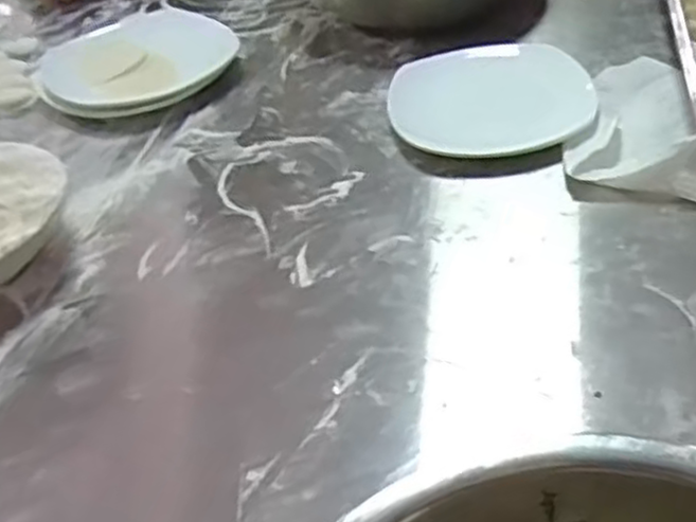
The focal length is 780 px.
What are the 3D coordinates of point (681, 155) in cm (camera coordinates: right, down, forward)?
(25.3, -8.0, 56.2)

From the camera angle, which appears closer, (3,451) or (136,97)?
(3,451)

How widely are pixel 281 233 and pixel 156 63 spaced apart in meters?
0.321

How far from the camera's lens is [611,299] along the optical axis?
1.677 ft

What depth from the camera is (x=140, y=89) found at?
0.826 m

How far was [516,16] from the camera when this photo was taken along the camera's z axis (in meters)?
0.860

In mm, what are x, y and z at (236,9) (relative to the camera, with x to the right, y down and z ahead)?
(-131, -308, 982)

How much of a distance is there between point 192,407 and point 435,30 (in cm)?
53.1

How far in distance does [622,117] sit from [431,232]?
0.704ft

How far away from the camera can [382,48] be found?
2.776ft

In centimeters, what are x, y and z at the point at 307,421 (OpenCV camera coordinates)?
(-2.2, 9.7, 48.3)

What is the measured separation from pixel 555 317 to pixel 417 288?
0.099m

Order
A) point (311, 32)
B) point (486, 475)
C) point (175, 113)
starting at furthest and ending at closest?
1. point (311, 32)
2. point (175, 113)
3. point (486, 475)

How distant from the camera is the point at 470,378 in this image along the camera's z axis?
479 millimetres

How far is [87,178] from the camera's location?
0.728 metres

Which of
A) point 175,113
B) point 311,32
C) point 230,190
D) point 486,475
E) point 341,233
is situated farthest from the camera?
point 311,32

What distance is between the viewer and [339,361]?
1.687 feet

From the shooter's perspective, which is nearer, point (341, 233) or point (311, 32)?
point (341, 233)

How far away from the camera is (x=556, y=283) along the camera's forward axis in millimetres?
533

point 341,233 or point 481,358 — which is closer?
point 481,358

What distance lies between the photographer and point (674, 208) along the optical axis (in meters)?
0.574

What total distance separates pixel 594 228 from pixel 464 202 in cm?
10.4
